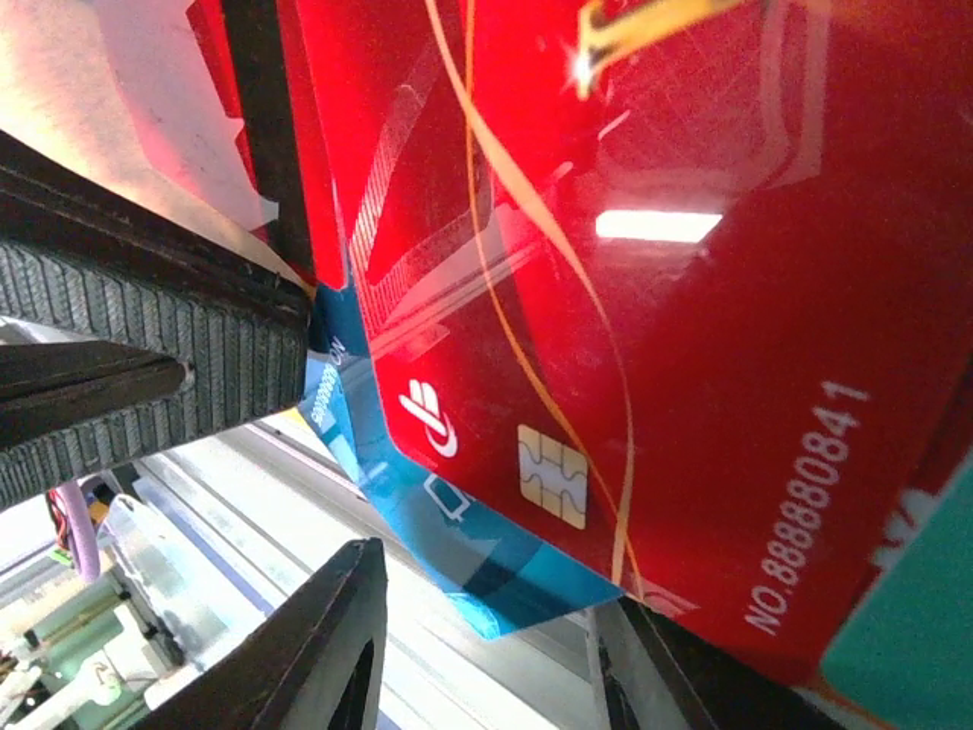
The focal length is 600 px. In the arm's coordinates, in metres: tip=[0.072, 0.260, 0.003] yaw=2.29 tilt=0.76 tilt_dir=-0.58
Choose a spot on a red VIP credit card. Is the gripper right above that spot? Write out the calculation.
Red VIP credit card: at (666, 300)
Spot straight below the gripper: (486, 572)
Offset right in the image: about 0.022 m
Offset up in the image: about 0.062 m
Image right, in the arm's axes = (cos(yaw), sin(yaw)) = (cos(2.29), sin(2.29)) = (-0.659, 0.752)
Image up, in the arm's axes = (-sin(yaw), cos(yaw)) = (-0.752, -0.659)
Move = offset right * image right + offset up * image up = 0.022 * (-0.659, 0.752) + 0.062 * (-0.752, -0.659) = (-0.061, -0.024) m
Goal = tip + move = (0.072, 0.260) + (-0.061, -0.024) = (0.011, 0.236) m
Length of the move = sqrt((-0.061)^2 + (-0.024)^2) = 0.066 m
Lined up (within 0.02 m)? 0.066 >= 0.02, so no
